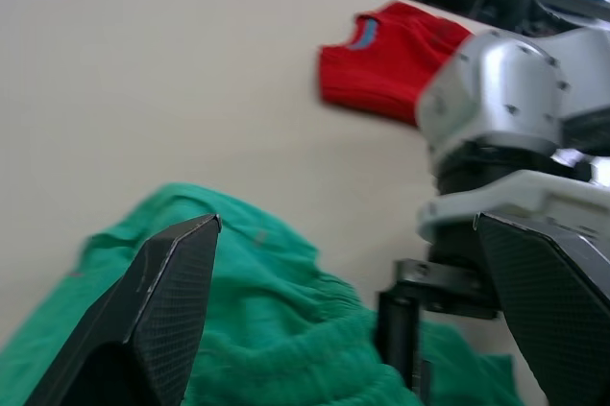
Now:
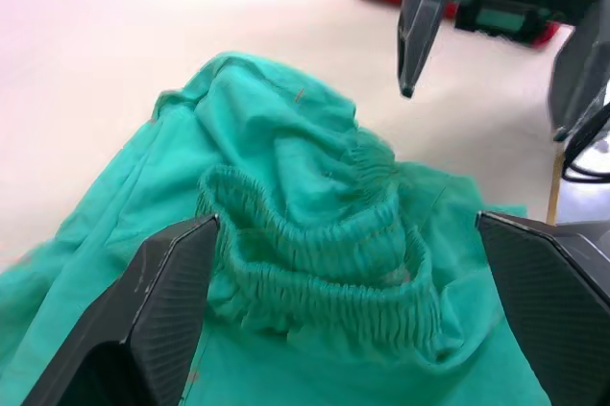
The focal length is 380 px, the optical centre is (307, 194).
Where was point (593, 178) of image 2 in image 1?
hidden
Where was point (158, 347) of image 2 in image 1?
on the gripper
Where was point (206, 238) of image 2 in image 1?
on the gripper
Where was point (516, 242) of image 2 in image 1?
on the gripper
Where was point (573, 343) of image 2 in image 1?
on the gripper
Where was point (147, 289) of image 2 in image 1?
on the gripper
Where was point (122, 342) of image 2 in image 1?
on the gripper
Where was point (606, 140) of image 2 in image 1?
hidden
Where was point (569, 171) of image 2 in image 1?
hidden
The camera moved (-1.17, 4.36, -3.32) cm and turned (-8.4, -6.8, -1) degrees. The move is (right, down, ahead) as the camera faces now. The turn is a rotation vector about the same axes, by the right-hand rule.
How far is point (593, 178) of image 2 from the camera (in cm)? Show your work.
Same point in image 1: hidden, so can't triangulate
Estimated depth ≈ 26.2 cm
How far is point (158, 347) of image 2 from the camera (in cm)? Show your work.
Same point in image 1: it moves with the camera, so can't triangulate
Estimated depth ≈ 6.3 cm
